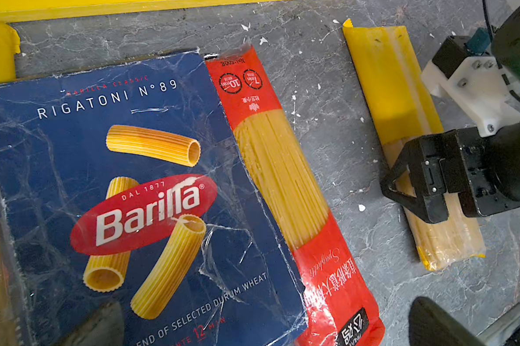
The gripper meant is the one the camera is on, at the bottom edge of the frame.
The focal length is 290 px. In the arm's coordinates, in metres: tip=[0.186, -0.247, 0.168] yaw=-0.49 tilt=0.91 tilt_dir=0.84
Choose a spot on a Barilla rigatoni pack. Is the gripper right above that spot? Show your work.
Barilla rigatoni pack: pixel (134, 216)
Where the gripper would land: (218, 309)
Error right in the picture ≈ -0.055 m
Error up in the picture ≈ 0.051 m
Picture right, in the arm's axes = (cos(yaw), sin(yaw)) = (cos(-0.49), sin(-0.49)) = (0.882, -0.471)
Picture up, in the arm's axes = (-sin(yaw), cos(yaw)) = (0.471, 0.882)
Move = error right · picture right + error up · picture up = -0.055 · (0.882, -0.471) + 0.051 · (0.471, 0.882) = (-0.024, 0.071) m
Target = tip + move = (0.186, -0.247) + (-0.024, 0.071) = (0.162, -0.176) m
Length of the move = √((-0.024)² + 0.071²) = 0.075 m
Lined up (within 0.02 m)? 0.075 ≥ 0.02, so no
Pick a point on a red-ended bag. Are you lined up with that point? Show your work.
Red-ended bag: pixel (341, 337)
Where the gripper would land: (218, 309)
Error right in the picture ≈ 0.098 m
Error up in the picture ≈ -0.022 m
Picture right, in the arm's axes = (cos(yaw), sin(yaw)) = (cos(-0.49), sin(-0.49)) = (0.882, -0.471)
Picture up, in the arm's axes = (-sin(yaw), cos(yaw)) = (0.471, 0.882)
Move = error right · picture right + error up · picture up = 0.098 · (0.882, -0.471) + (-0.022) · (0.471, 0.882) = (0.076, -0.066) m
Target = tip + move = (0.186, -0.247) + (0.076, -0.066) = (0.262, -0.313) m
Length of the move = √(0.076² + (-0.066)²) = 0.101 m
Lined up (within 0.02 m)? 0.101 ≥ 0.02, so no
